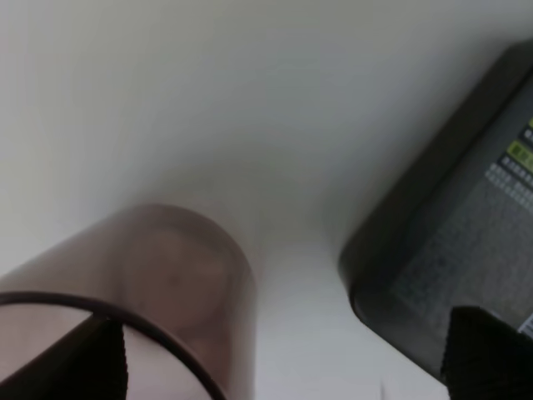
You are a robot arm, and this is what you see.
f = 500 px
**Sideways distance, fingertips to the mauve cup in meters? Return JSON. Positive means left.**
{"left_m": 0.043}

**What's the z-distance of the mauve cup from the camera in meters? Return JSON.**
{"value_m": 0.180}

